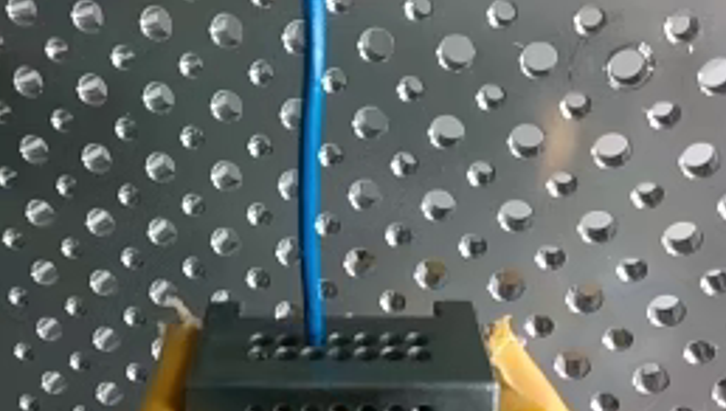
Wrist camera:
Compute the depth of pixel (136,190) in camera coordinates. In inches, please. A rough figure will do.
10

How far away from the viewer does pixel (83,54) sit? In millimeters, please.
233

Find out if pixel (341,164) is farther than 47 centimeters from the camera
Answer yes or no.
No.

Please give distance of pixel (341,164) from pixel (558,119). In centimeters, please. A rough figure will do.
6

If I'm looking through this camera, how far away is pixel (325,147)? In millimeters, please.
227

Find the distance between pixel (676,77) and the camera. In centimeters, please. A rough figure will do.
20

